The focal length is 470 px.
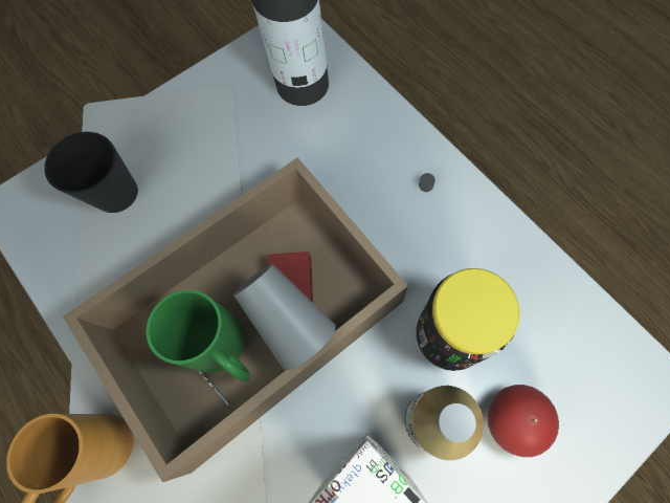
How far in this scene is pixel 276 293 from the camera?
0.457m

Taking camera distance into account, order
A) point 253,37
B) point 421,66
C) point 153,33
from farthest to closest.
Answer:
point 153,33 > point 421,66 > point 253,37

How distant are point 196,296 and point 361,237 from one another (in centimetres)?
18.3

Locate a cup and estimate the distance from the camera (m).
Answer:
(89, 167), 0.619 m

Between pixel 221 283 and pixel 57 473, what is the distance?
24.7 centimetres

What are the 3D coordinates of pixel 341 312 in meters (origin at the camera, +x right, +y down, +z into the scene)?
(0.009, 0.074, 0.563)

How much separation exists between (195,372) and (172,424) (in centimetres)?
5.9

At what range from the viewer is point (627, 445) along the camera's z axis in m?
0.495

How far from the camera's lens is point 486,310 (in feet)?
1.363

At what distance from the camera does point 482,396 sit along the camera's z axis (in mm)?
524

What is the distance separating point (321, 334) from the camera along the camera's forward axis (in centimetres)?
46.5

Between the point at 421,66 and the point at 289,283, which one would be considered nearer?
the point at 289,283

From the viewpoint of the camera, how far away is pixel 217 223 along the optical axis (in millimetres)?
537

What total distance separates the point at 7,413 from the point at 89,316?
1.015 meters

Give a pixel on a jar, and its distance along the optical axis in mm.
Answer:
(467, 320), 414 mm

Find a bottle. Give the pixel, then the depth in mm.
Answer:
[445, 422], 376 mm

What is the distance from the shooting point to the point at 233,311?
0.573 metres

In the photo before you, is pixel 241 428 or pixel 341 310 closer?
pixel 241 428

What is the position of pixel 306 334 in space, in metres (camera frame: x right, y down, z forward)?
(-0.027, 0.081, 0.459)

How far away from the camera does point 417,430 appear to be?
416 mm

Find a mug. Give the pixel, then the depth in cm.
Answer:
(194,331), 56.0 cm
